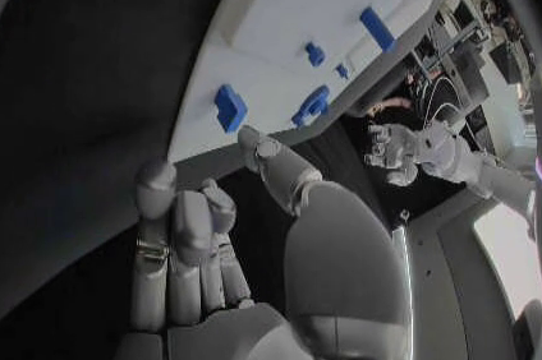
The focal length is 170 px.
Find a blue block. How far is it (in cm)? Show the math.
Position in the image: (233, 110)
Edges: (218, 115), (241, 100)
Size in pixels = sqrt((241 - 218)^2 + (115 - 100)^2) = 27 px
Actual size ≈ 2.0 cm
Depth = focal length * actual size / size in pixels = 170 * 2.0 / 27 = 12.6 cm
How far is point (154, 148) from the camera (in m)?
0.131
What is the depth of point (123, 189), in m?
0.139
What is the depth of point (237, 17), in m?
0.067
